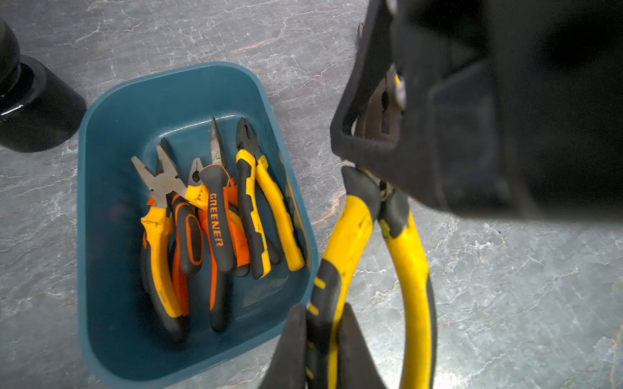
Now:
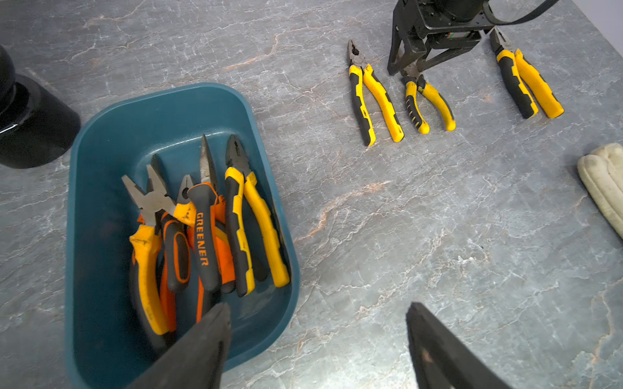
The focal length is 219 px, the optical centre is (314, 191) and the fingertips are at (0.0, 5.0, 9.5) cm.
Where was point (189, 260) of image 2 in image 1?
[202, 243]
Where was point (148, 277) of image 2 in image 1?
[160, 260]
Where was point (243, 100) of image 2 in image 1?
[256, 79]
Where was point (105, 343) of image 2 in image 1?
[118, 325]
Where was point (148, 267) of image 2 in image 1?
[160, 249]
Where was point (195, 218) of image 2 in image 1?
[207, 199]
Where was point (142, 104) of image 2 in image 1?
[151, 84]
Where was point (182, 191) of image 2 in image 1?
[192, 174]
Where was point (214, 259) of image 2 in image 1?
[229, 239]
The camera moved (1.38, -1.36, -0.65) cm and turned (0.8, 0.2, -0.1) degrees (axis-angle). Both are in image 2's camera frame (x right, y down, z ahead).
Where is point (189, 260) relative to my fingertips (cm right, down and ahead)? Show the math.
In image 1: (202, 243)
Lens distortion: small, but non-square pixels can throw off triangulation
Depth by eye ≈ 20.4 cm
Right of the camera ≈ -11.6 cm
Down from the camera ≈ 6.1 cm
Offset = (right, down, depth) - fingertips = (-11.6, 6.1, 20.4) - (0.0, 5.0, 9.5) = (-11.6, 1.1, 10.9) cm
Would closing now pinch that exact spot? no
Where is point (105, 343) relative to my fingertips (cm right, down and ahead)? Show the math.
In image 1: (118, 325)
Lens distortion: small, but non-square pixels can throw off triangulation
Depth by eye ≈ 16.5 cm
Right of the camera ≈ -15.8 cm
Down from the camera ≈ 10.8 cm
Offset = (right, down, depth) - fingertips = (-15.8, 10.8, 16.5) - (0.0, 5.0, 9.5) = (-15.8, 5.8, 7.0) cm
Would closing now pinch that exact spot? no
